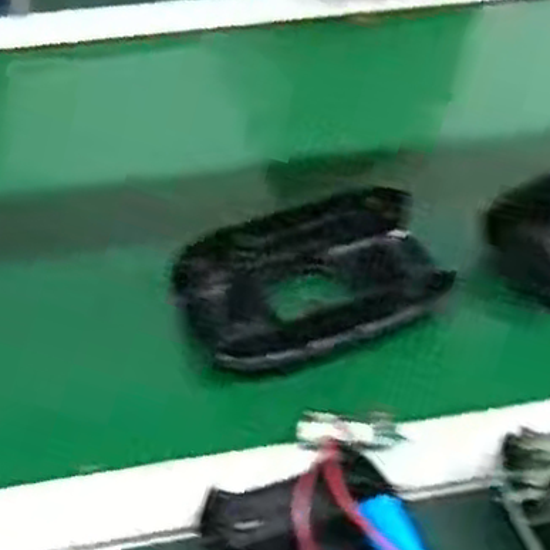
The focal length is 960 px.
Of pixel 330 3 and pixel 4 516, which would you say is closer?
pixel 4 516

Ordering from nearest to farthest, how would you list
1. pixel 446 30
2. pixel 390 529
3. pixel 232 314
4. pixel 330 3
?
1. pixel 390 529
2. pixel 232 314
3. pixel 330 3
4. pixel 446 30

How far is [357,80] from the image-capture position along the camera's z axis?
1045 mm

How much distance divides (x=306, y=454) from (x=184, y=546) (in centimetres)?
8.6

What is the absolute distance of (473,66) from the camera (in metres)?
1.020

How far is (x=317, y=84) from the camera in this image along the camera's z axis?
3.451 feet

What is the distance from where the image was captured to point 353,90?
3.446ft

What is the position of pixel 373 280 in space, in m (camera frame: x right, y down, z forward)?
(0.055, 0.004, 0.549)

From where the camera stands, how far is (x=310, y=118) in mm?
1064

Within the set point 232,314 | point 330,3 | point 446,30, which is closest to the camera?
point 232,314

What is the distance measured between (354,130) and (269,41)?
0.129 m

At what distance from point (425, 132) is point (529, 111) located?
0.344ft

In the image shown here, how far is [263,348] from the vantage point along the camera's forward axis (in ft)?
1.733

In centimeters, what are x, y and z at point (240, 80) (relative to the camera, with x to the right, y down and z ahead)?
(-3.8, -20.8, 106.1)

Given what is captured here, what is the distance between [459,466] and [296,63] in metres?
0.645

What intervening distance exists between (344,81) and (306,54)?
50 millimetres

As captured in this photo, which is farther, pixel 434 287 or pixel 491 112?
pixel 491 112

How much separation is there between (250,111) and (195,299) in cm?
56.8

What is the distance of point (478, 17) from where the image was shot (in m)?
0.998

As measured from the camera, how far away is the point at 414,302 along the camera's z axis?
22.03 inches

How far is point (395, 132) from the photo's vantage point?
3.480ft

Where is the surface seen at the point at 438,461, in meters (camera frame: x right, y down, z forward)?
(0.084, 0.096, 0.494)

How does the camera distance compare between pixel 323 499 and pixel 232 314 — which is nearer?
pixel 323 499
